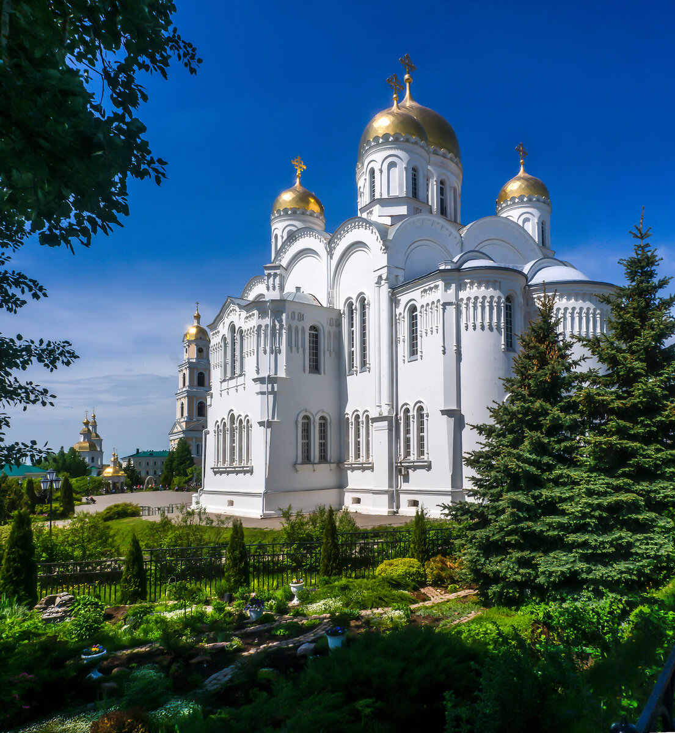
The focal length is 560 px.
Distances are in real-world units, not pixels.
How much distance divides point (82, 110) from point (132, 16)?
4.08 feet

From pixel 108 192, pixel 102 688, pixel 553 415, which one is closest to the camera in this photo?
pixel 108 192

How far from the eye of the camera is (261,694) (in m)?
5.41

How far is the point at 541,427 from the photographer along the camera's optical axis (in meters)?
9.88

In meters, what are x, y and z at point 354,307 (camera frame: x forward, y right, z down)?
(24.84, 0.76, -2.61)

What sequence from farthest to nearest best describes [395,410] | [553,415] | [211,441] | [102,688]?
[211,441], [395,410], [553,415], [102,688]

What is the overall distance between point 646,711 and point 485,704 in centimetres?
201

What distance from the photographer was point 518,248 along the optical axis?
87.5 feet

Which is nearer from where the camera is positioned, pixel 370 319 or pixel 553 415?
pixel 553 415

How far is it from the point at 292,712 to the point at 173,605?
5.73 metres

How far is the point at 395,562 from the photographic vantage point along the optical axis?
11398mm

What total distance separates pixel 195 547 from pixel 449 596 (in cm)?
511

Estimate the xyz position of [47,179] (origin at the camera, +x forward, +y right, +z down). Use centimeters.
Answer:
(386, -199, -128)

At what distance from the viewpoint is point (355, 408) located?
24250 mm

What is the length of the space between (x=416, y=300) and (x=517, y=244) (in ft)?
26.4

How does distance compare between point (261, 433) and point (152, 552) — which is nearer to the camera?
point (152, 552)

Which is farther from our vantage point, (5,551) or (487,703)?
(5,551)

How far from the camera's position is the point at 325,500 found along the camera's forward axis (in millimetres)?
24078

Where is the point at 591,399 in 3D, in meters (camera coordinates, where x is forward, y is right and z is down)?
(9.71, 4.39, 0.57)

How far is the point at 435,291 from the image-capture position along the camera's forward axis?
20.9m

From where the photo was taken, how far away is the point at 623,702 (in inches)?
180

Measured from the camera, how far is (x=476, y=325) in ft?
66.3

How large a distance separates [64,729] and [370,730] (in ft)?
10.0
